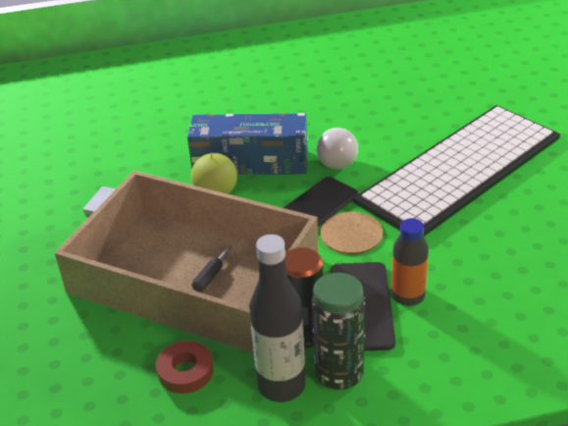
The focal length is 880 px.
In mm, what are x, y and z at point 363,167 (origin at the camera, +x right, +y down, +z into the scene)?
(129, -74, 1434)

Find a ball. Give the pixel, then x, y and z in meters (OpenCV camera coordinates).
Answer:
[336,148], at (0.083, -0.101, 1.387)

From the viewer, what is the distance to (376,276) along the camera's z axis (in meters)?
1.22

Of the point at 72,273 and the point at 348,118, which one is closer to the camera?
the point at 72,273

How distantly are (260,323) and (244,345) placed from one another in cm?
15.1

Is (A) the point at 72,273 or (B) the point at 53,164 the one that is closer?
(A) the point at 72,273

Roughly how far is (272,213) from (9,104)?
2.163ft

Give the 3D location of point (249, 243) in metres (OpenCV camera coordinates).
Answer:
(-0.050, 0.045, 1.298)

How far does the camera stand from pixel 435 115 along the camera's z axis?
1540mm

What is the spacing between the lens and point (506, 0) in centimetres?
186.1

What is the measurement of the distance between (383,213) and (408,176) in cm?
9.7

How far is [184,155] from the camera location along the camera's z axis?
1.49 metres

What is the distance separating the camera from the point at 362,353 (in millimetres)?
1060

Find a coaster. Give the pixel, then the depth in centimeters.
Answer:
(351, 233), 130.3 centimeters

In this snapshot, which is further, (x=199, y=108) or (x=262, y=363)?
(x=199, y=108)

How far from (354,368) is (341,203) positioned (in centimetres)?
35.5

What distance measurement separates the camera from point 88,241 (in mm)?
1251

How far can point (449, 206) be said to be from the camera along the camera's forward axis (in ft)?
4.34

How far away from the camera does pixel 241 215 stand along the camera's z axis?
1278 millimetres

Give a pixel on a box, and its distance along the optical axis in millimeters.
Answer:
[252,141], 1391 millimeters
